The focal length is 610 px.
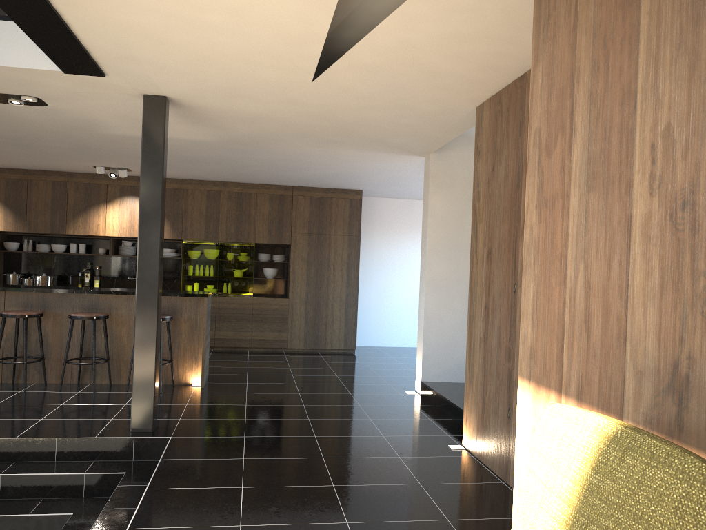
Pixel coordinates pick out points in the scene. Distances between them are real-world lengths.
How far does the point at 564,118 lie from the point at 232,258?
878 cm

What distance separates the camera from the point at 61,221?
30.7ft

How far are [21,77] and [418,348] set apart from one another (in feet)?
15.3

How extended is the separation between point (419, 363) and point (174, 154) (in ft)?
12.8

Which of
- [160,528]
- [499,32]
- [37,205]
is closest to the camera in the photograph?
[160,528]

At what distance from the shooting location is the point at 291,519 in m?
3.30

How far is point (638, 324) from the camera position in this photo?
1424mm

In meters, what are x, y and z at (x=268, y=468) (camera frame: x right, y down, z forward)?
(-0.57, 1.32, 4.14)

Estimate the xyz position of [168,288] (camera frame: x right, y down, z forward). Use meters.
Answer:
(-3.14, 0.26, 10.39)

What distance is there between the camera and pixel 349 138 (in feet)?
20.3

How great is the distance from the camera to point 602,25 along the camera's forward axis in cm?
162

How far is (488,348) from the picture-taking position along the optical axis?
4415 millimetres

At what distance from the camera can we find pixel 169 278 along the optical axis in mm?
10396

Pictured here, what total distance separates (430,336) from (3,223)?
6.76 m

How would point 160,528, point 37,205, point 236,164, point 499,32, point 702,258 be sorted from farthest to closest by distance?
point 37,205 > point 236,164 > point 499,32 > point 160,528 > point 702,258

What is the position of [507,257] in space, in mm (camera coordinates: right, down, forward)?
(1048, -110, 4141)

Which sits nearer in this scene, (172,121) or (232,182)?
(172,121)

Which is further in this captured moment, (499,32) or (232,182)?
(232,182)

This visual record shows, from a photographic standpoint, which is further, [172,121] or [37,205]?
[37,205]

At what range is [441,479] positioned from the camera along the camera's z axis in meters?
4.06

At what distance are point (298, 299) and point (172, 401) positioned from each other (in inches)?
162

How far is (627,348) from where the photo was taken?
4.80ft

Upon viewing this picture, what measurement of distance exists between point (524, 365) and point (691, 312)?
79 cm
